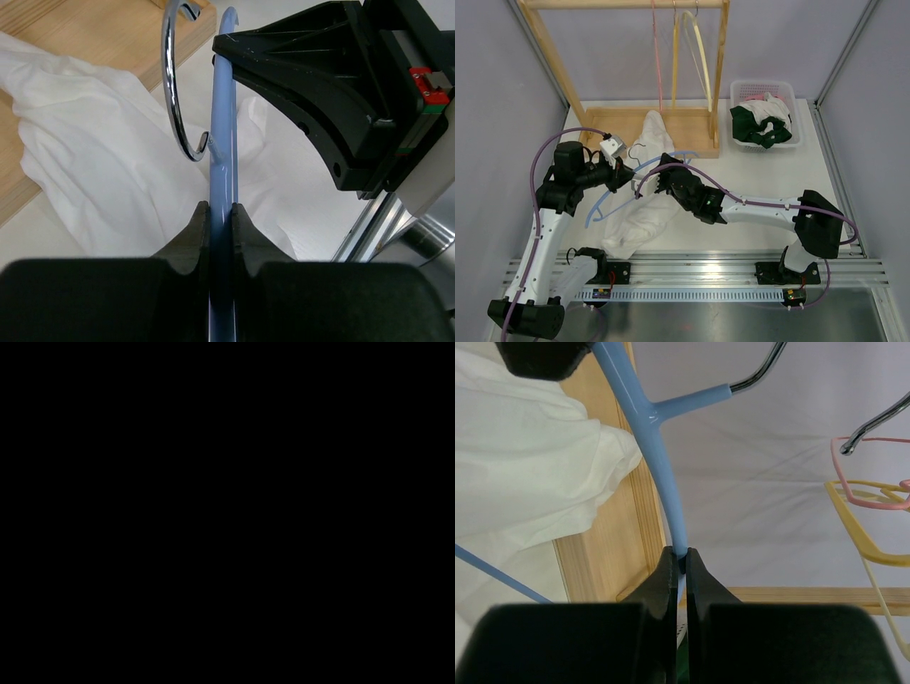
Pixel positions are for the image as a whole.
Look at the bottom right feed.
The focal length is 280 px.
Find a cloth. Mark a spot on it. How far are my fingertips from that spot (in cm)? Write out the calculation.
Where the fingertips would meet: pixel (681, 552), depth ≈ 14.9 cm
Cloth: pixel (519, 463), depth ≈ 28.8 cm
Forward = object depth − fingertip depth = 28.8 − 14.9 = 13.9 cm
Right of the fingertips ≈ -17.1 cm
Down from the fingertips ≈ -7.4 cm
Total distance = √(forward² + right² + down²) = √(13.9² + (-17.1)² + (-7.4)²) = 23.2 cm
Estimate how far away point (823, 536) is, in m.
0.58
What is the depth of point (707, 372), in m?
0.57
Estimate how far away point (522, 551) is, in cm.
32.6
